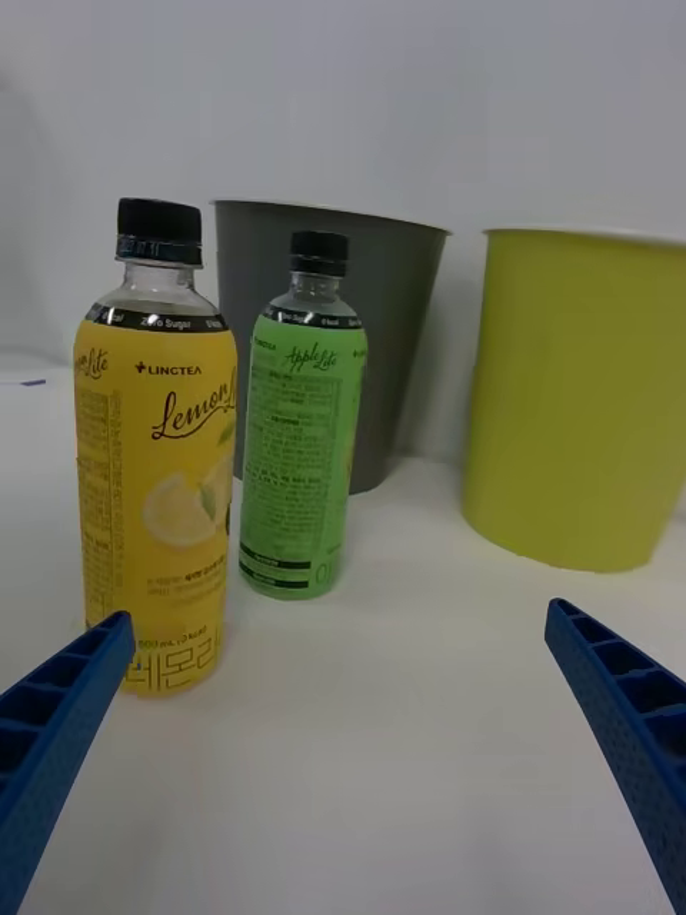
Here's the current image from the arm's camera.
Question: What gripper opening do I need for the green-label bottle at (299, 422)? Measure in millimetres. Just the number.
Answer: 62

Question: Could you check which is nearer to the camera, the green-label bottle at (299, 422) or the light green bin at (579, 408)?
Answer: green-label bottle

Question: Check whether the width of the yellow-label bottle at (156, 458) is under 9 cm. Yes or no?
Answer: yes

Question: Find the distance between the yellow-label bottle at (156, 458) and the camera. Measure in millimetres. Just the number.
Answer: 211

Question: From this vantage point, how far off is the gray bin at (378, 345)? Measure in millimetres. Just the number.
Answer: 442

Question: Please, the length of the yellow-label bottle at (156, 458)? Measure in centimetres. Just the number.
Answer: 20.6

